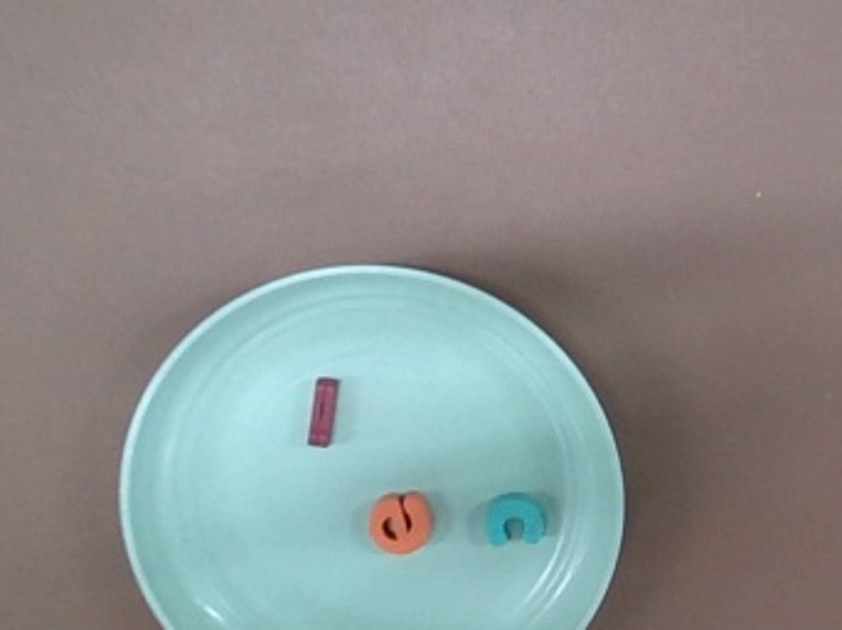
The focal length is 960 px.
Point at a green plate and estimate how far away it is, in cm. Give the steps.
Position in the image: (262, 569)
Opposite edges: (121, 499), (621, 499)
Span in the image = 621 - 121 = 500 px
Physical span: about 19.5 cm
Distance from the camera = focal length * physical span / span in the image = 960 * 19.5 / 500 = 37.4 cm
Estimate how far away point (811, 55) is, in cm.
37.4
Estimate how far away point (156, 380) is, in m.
0.357
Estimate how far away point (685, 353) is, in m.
0.397
